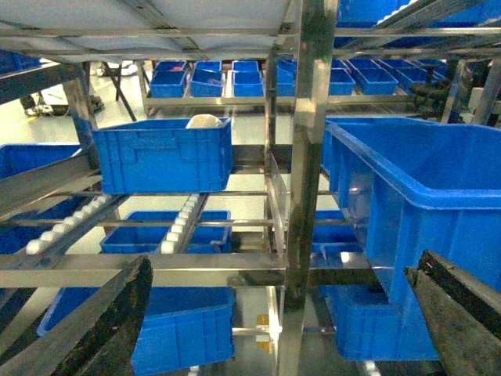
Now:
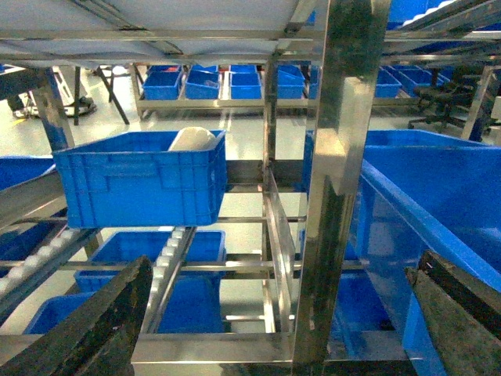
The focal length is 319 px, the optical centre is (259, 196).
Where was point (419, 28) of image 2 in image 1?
[387, 26]
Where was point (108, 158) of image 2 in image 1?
[136, 134]
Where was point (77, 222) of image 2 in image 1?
[109, 188]
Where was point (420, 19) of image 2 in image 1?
[388, 19]
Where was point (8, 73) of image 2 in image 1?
[44, 67]
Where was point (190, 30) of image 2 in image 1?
[208, 28]
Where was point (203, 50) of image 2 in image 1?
[214, 45]
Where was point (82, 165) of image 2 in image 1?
[115, 140]
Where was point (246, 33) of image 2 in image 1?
[251, 30]
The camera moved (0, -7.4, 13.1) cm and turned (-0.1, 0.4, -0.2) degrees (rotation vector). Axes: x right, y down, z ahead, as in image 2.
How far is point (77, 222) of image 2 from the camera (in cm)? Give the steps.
Same point in image 1: (109, 188)
Lens distortion: small
Corrected for the turn = (109, 188) rotated by (0.1, -0.4, 0.2) degrees = (106, 187)
Parallax in y = 187 - 222 = -35 px
Pixels from centre = 187 - 196 = -9 px
Depth = (focal length * move down - pixels from centre * move ahead) / parallax = (319 * (-7.4) - (-9) * 13.1) / (-35) = (-2360.6 - (-117.9)) / (-35) = -2242.7 / (-35) = 64.1 cm
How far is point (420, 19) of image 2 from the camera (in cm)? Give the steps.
Same point in image 1: (388, 19)
Lens distortion: small
Corrected for the turn = (388, 19) rotated by (0.1, -0.4, 0.2) degrees = (386, 19)
Parallax in x = 386 - 420 = -34 px
Pixels from centre = 386 - 259 = 127 px
Depth = (focal length * move right - pixels from centre * move ahead) / parallax = (319 * 0 - 127 * 13.1) / (-34) = (0 - 1663.7) / (-34) = -1663.7 / (-34) = 48.9 cm
